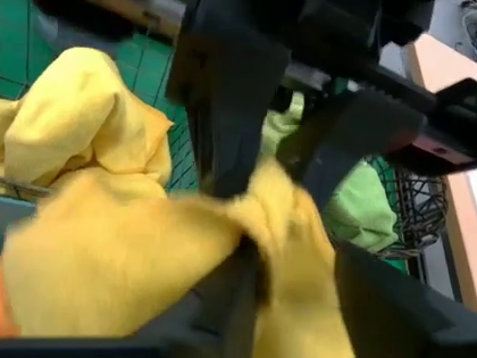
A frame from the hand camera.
Suppose a toy car drives from the yellow towel at pixel (x=80, y=124) straight to the photo's right side. Does it have to cross the middle of the photo?
Yes
If the camera pans steadily, which direction, left or right, makes the green towel at pixel (x=360, y=217) drop out of view soonest?
Left
